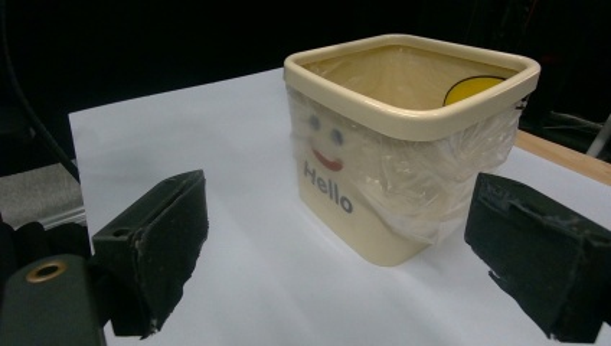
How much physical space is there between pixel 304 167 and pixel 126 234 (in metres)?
0.24

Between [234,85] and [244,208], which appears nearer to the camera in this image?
[244,208]

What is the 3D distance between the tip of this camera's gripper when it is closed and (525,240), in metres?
0.06

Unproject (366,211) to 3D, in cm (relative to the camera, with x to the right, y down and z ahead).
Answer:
(4.9, 3.0, 24.7)

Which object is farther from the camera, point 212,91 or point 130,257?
point 212,91

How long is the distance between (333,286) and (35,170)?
176.0cm

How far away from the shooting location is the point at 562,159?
43.7 cm

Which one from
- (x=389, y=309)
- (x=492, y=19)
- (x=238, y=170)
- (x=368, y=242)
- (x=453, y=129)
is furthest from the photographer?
(x=492, y=19)

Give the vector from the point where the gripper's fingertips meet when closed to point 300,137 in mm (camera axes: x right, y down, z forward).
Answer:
(-13, -39, 176)

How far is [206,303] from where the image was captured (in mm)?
243

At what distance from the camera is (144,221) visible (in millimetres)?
67

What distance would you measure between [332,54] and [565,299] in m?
0.27

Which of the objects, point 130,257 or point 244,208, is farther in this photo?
point 244,208

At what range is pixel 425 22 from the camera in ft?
5.44

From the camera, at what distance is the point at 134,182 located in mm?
369

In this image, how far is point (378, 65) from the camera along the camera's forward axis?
1.112ft

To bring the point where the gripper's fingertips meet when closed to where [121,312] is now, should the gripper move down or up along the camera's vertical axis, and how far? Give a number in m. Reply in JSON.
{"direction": "down", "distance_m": 0.023}

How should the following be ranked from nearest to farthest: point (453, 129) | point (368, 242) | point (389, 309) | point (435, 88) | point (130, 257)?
point (130, 257) → point (453, 129) → point (389, 309) → point (368, 242) → point (435, 88)

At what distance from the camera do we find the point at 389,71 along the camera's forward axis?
0.35 m

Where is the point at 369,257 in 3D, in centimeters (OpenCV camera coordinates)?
(5.6, 7.3, 27.1)

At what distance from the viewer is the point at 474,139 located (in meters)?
0.21

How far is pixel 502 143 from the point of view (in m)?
0.24

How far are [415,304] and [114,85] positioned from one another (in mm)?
1258

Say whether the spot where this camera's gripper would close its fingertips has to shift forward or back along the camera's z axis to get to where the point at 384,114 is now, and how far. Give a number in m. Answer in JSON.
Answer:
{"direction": "forward", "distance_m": 0.075}

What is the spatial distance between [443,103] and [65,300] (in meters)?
0.33

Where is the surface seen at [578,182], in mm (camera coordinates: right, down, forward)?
(321, 11, 364)

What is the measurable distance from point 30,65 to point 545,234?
135.5 cm
